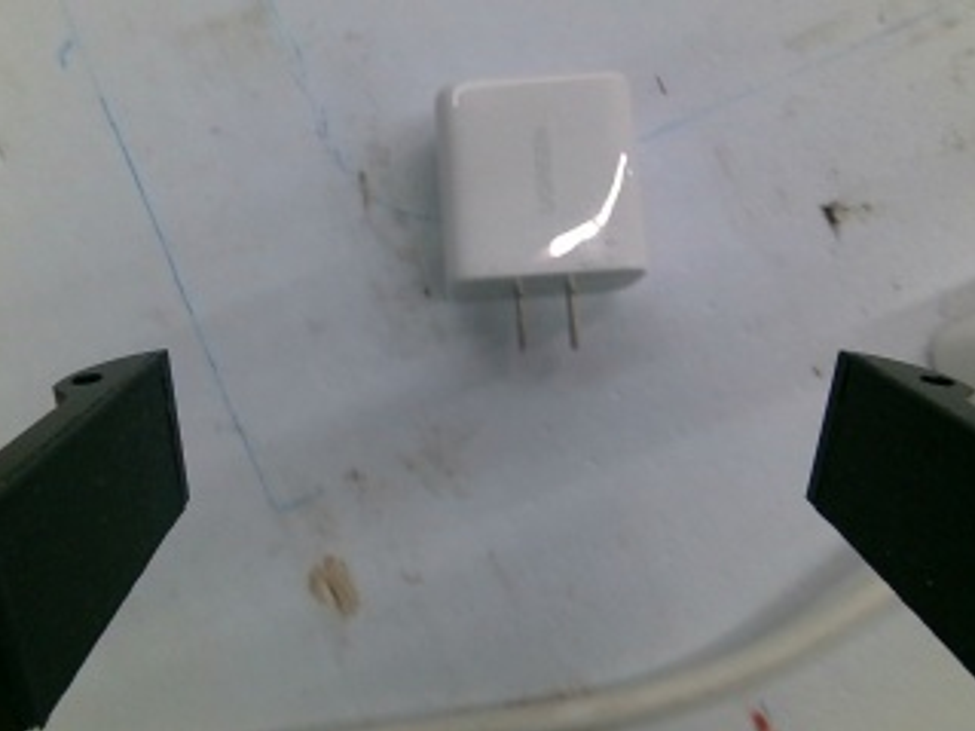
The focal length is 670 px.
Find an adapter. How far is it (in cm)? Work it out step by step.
Location: (539, 185)
Edges: (441, 219), (639, 207)
Apparent span = √((639 - 441)² + (219 - 207)²) = 198 px
Actual span ≈ 4.6 cm
Depth = focal length · actual span / apparent span = 670 · 4.6 / 198 = 15.6 cm
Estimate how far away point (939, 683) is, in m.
0.166
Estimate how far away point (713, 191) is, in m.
0.181
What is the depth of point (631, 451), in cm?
17.4
